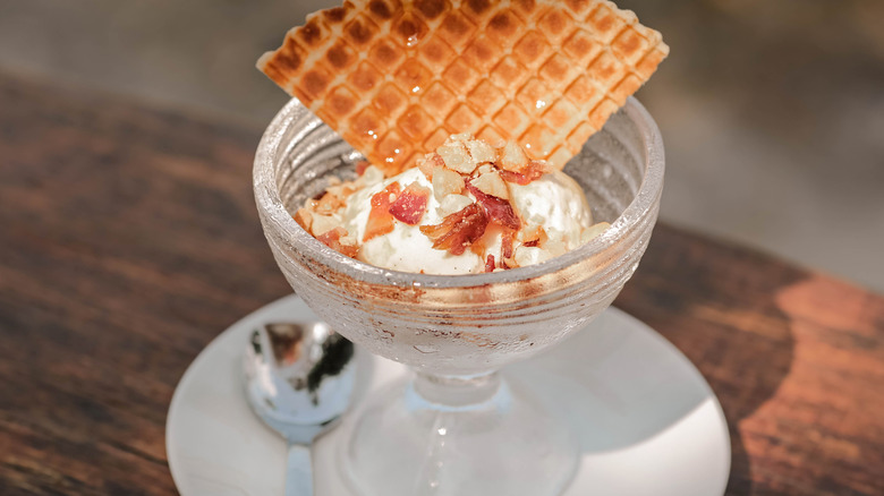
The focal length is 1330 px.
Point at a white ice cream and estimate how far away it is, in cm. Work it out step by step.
Location: (418, 248)
Endpoints: (350, 234), (591, 214)
Apparent span = √((591 − 350)² + (234 − 214)²) = 242 px
Real span ≈ 6.1 cm
Depth = focal length × real span / apparent span = 1330 × 6.1 / 242 = 33.5 cm
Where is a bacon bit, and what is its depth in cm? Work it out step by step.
Location: (458, 230)
Endpoints: (433, 241), (486, 216)
Apparent span = √((486 − 433)² + (241 − 216)²) = 59 px
Real span ≈ 1.4 cm
Depth = focal length × real span / apparent span = 1330 × 1.4 / 59 = 31.6 cm
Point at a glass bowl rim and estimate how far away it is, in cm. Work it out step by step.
Location: (460, 280)
Endpoints: (263, 215), (657, 202)
Apparent span = √((657 − 263)² + (215 − 202)²) = 394 px
Real span ≈ 9.4 cm
Depth = focal length × real span / apparent span = 1330 × 9.4 / 394 = 31.7 cm
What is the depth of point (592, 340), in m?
0.407
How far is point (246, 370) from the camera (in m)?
0.386
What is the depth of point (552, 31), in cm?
34.5
